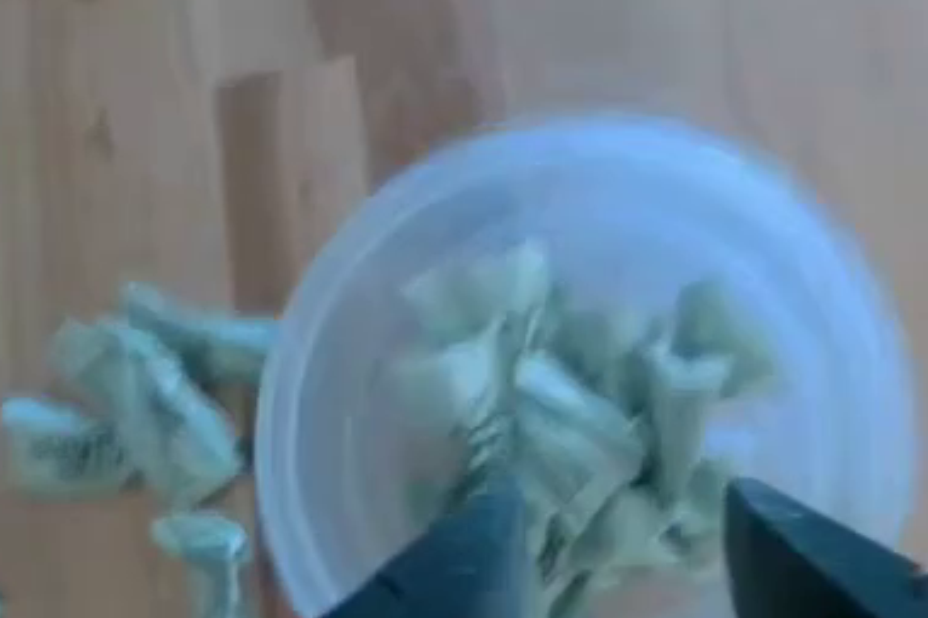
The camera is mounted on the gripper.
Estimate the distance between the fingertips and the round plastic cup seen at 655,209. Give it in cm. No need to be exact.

Roughly 6 cm

